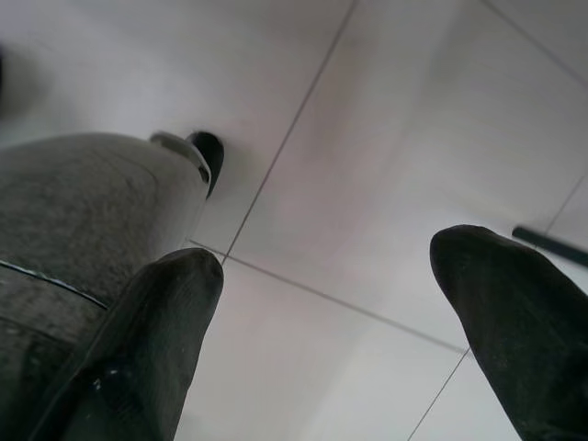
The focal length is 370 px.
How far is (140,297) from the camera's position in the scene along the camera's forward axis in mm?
68

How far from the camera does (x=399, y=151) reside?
65.1 cm

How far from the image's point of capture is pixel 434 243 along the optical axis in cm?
10.3

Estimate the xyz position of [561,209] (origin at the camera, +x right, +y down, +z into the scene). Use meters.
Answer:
(0.566, -0.008, 0.787)

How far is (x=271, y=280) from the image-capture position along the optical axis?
25.80 inches

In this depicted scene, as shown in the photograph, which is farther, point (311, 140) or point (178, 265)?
point (311, 140)

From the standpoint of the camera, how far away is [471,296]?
8.5 centimetres

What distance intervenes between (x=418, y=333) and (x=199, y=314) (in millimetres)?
741

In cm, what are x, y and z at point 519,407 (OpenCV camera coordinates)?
(4.3, 3.7, 7.1)

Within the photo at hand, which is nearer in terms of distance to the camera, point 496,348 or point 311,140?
point 496,348

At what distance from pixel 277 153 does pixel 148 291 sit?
53.8 cm

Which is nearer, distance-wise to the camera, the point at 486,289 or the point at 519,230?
the point at 486,289

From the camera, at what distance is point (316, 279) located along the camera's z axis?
0.669 meters

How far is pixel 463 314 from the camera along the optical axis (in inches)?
3.55

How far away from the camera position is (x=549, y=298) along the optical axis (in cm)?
6.4

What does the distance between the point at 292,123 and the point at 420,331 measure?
1.580ft

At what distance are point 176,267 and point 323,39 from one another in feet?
1.863

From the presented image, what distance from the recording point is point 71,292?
0.083m

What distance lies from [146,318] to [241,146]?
53.5cm

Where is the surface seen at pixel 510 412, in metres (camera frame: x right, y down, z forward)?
(0.043, 0.040, 0.074)

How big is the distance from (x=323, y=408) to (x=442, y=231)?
767 mm
